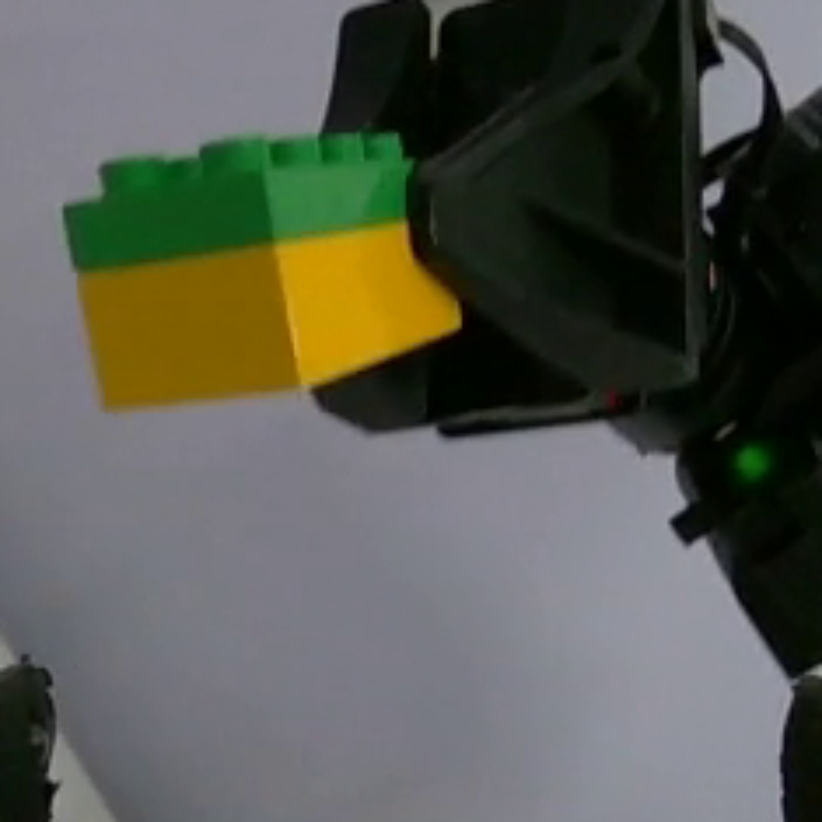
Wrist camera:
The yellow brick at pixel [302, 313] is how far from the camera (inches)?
7 inches
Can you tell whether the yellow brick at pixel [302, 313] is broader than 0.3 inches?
yep
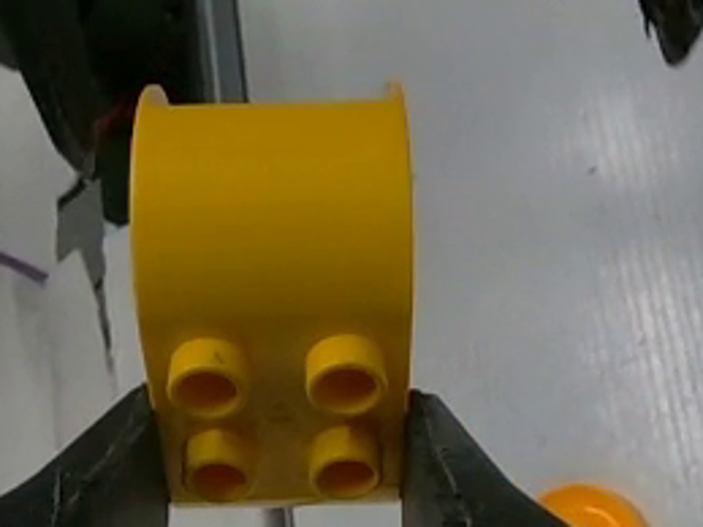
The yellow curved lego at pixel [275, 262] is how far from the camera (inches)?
5 inches
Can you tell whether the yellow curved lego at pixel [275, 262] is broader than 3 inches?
nope
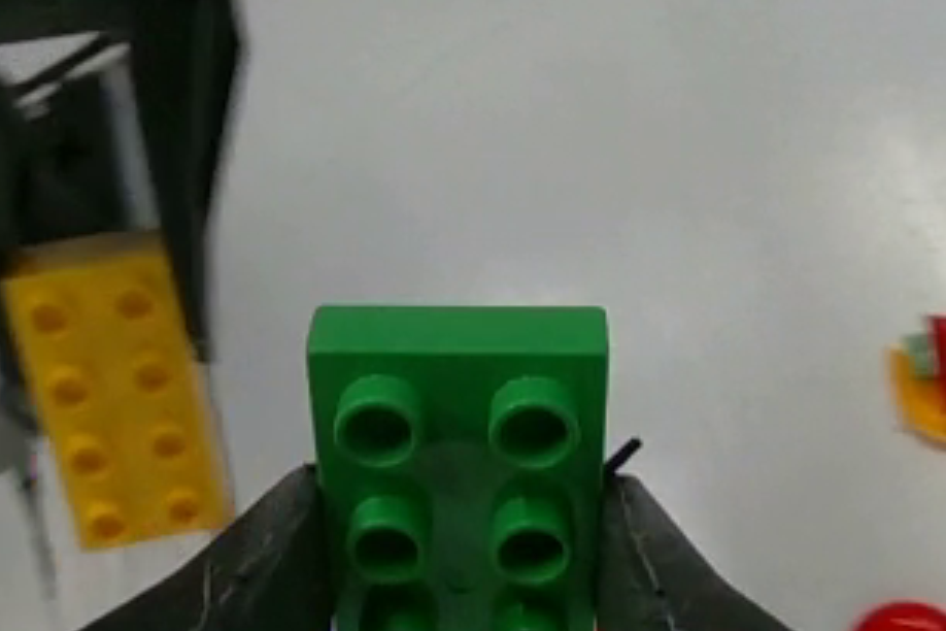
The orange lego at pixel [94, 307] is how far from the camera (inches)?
9 inches
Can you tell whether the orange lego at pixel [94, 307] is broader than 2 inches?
nope
